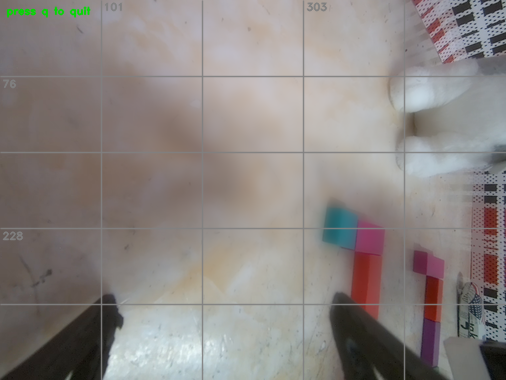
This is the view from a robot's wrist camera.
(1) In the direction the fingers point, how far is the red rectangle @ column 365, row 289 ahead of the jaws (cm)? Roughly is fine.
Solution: It's 9 cm.
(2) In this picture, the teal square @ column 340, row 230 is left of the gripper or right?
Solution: I'd say right.
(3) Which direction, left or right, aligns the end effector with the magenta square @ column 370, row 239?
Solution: The magenta square @ column 370, row 239? right.
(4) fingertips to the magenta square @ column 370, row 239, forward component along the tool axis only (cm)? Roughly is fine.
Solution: Approx. 11 cm.
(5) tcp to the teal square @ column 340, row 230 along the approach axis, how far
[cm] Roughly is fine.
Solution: About 9 cm, forward only.
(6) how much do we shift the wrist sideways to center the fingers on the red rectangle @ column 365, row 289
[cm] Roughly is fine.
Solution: 14 cm right or so.
